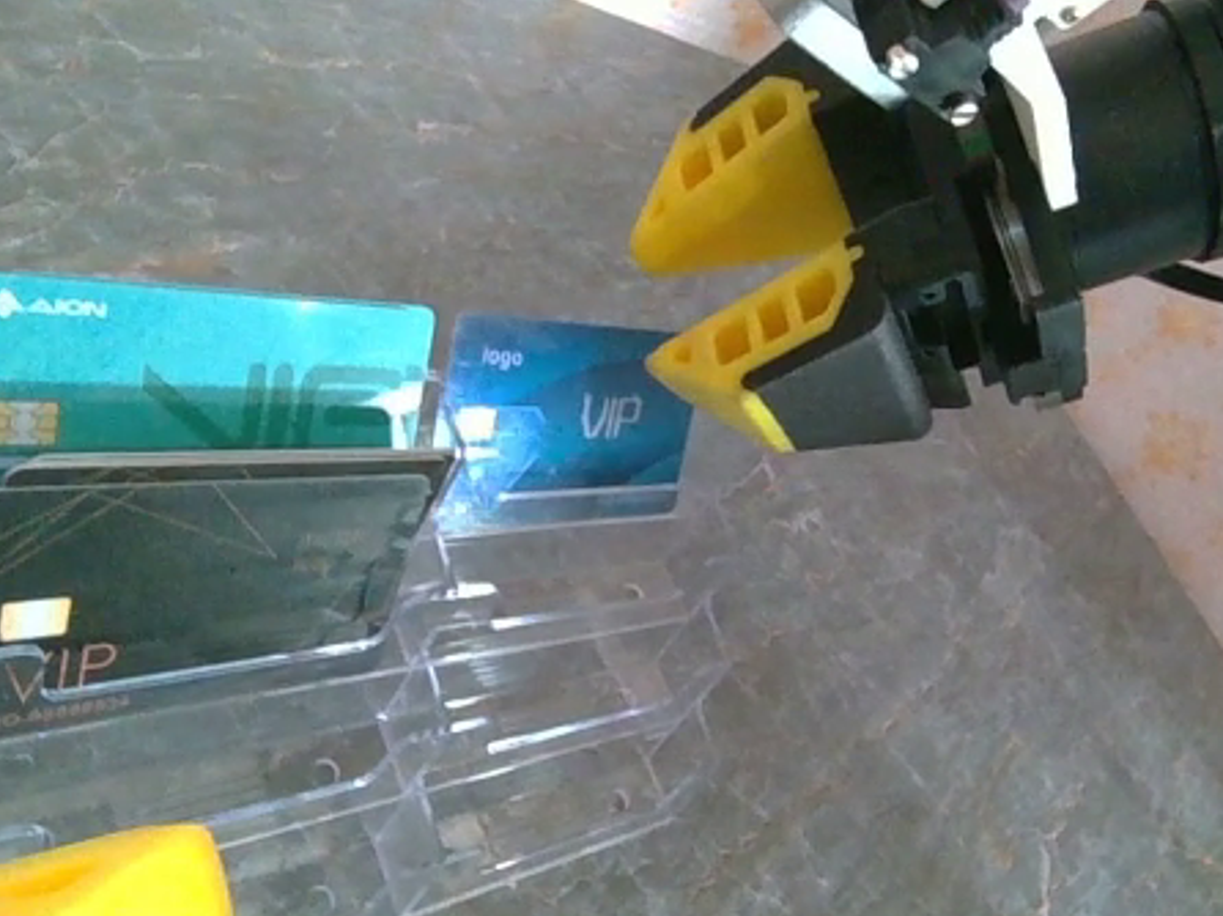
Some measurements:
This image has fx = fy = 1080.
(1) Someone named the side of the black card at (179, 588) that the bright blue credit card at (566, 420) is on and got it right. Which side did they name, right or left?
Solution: Right.
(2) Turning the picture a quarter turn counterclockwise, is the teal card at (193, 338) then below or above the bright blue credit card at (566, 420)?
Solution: Below.
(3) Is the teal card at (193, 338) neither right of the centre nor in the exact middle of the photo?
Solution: Yes.
